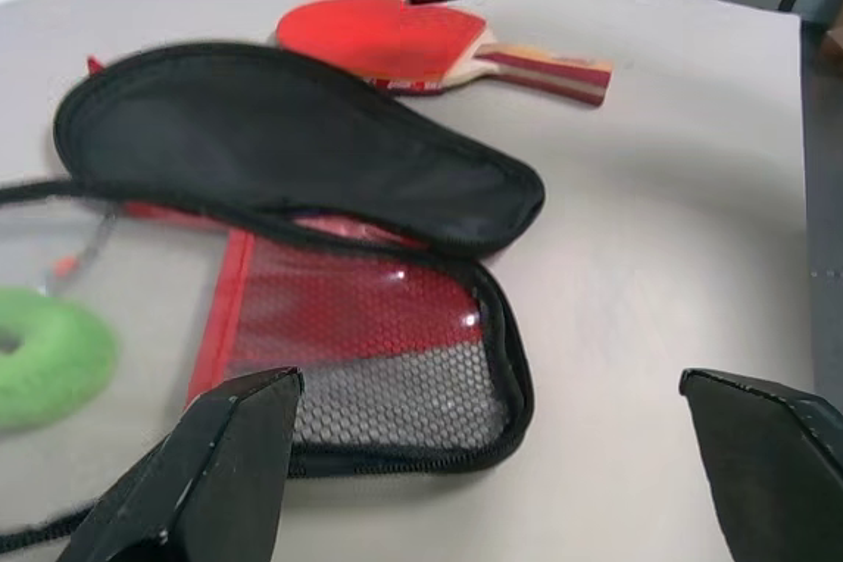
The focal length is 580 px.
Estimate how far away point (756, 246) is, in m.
0.333
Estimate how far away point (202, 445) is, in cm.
6.8
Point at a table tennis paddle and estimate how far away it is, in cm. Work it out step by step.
Location: (425, 49)
Edges: (279, 25), (610, 79)
Size in the image = sqrt((610 - 279)**2 + (79 - 25)**2) = 335 px
True size ~ 25.6 cm
Depth = focal length * true size / size in the image = 580 * 25.6 / 335 = 44.3 cm
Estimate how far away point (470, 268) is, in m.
0.274
